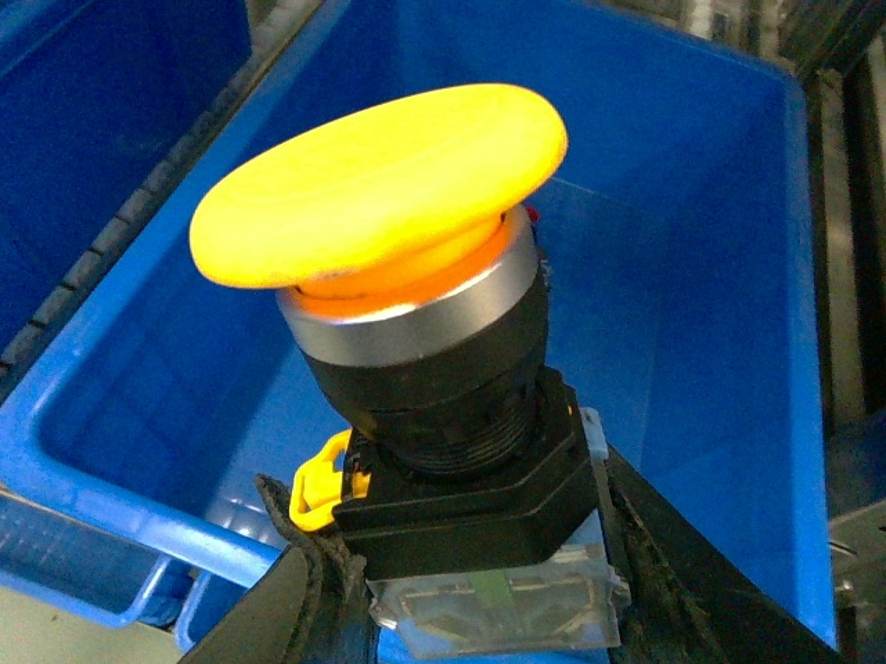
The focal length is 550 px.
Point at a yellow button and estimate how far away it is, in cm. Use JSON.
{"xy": [389, 194], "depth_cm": 5.7}
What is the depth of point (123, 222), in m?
0.487
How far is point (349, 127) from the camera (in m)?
0.075
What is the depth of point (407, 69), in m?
0.501
